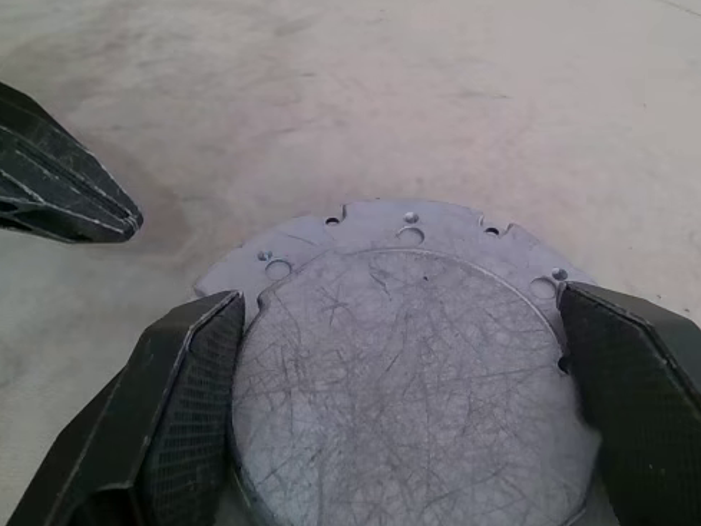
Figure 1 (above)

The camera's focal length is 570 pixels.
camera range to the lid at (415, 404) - 0.09m
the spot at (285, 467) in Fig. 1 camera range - 0.08m
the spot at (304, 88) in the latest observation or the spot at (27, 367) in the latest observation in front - the spot at (27, 367) in the latest observation
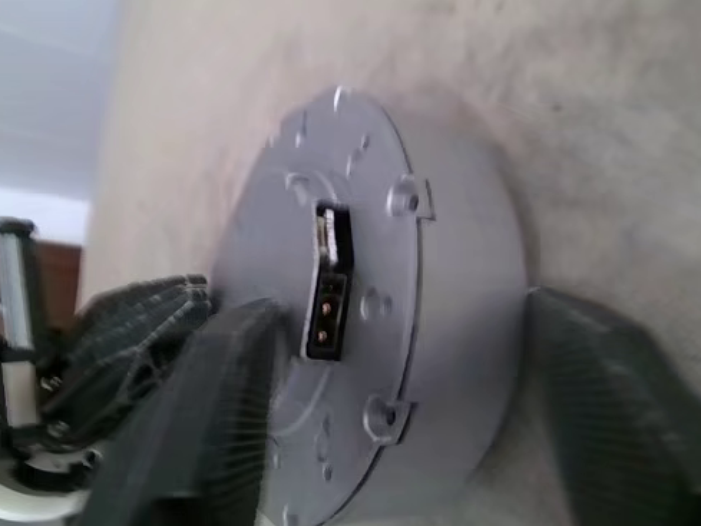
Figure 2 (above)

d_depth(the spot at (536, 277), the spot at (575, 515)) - 0.02m
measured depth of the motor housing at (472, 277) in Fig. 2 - 0.10m
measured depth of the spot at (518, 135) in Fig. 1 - 0.18m
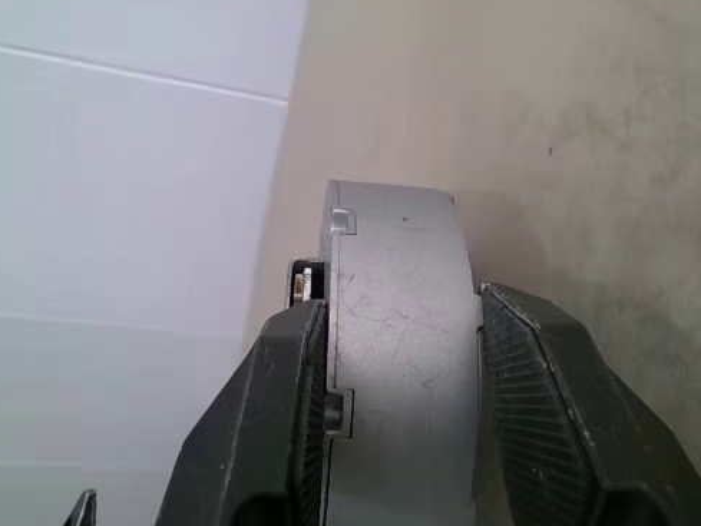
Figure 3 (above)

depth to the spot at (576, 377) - 0.07m
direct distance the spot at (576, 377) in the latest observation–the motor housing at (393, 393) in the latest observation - 0.03m
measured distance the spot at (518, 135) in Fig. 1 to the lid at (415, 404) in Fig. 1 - 0.12m
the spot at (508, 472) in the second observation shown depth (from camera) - 0.10m
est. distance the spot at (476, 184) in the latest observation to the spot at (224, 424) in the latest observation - 0.11m
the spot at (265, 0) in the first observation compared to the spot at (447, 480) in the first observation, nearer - the spot at (447, 480) in the first observation
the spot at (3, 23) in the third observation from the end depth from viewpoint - 0.23m
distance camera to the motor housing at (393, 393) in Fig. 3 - 0.09m
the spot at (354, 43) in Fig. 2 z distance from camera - 0.18m
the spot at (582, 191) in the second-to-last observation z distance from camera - 0.10m
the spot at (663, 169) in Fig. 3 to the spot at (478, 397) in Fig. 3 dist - 0.05m
